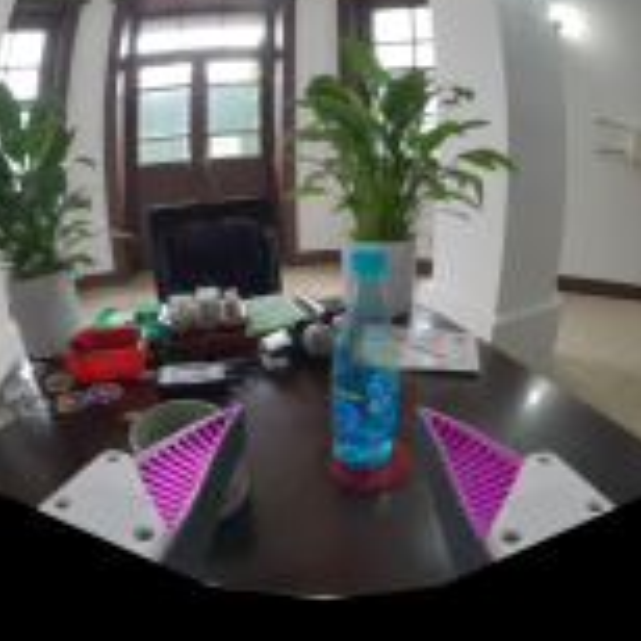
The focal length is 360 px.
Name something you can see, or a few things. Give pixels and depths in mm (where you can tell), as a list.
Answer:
- white column (505,97): 985 mm
- tall leafy plant (397,147): 652 mm
- dark chair (214,247): 1080 mm
- dark round table (310,522): 314 mm
- clear plastic bottle (368,385)
- wooden double door (197,101): 3016 mm

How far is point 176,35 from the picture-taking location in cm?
260.6

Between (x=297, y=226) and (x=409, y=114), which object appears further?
(x=297, y=226)

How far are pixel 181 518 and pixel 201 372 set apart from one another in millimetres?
465

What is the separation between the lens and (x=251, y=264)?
1.087 metres

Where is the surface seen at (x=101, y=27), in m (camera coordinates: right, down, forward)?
(-2.186, -2.710, 2.100)

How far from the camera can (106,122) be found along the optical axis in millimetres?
2630

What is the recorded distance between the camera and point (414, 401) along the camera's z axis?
0.479 meters

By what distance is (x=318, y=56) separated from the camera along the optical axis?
2808 mm

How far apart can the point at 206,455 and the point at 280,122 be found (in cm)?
355.5

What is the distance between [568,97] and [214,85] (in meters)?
3.426

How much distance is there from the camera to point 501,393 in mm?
471

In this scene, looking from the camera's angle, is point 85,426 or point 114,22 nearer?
point 85,426

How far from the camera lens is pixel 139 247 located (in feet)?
11.431

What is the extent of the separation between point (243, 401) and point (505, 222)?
112.4cm

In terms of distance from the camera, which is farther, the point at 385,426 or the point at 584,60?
the point at 584,60

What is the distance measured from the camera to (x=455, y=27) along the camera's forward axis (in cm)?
106.3

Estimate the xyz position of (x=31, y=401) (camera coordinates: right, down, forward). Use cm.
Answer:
(-46.8, 15.5, 43.6)
